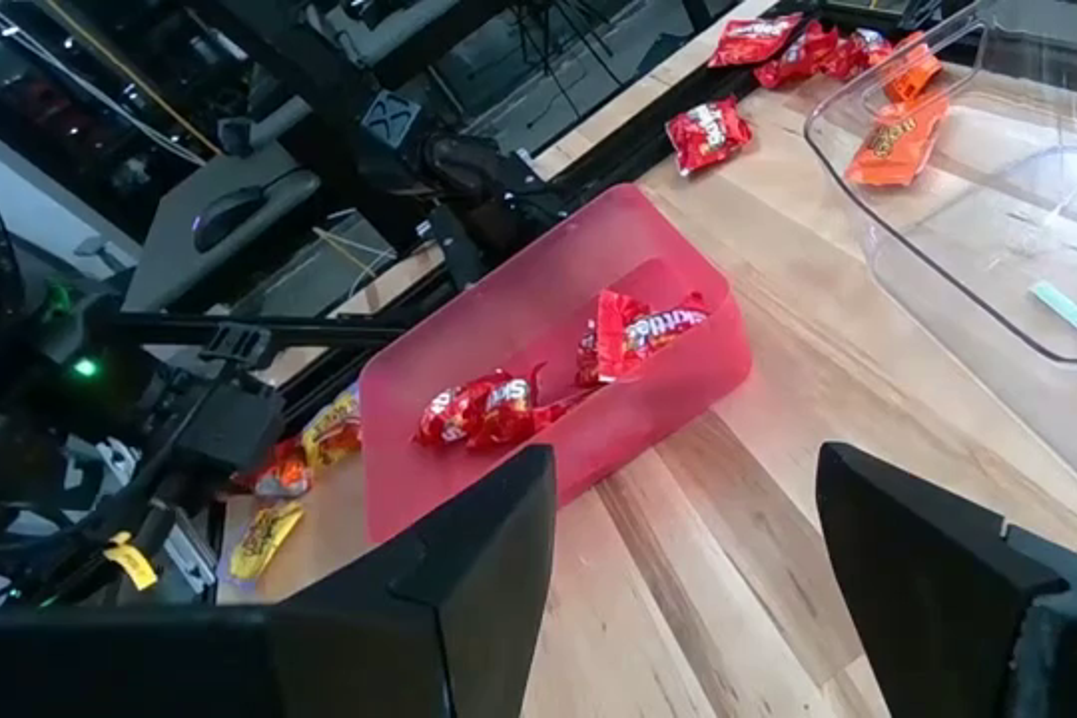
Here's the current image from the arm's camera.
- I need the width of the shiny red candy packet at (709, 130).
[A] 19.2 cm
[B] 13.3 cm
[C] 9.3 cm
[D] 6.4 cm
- D
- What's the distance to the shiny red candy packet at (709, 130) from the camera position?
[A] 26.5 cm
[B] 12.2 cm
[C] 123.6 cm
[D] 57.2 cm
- D
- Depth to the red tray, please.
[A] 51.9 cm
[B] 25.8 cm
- A
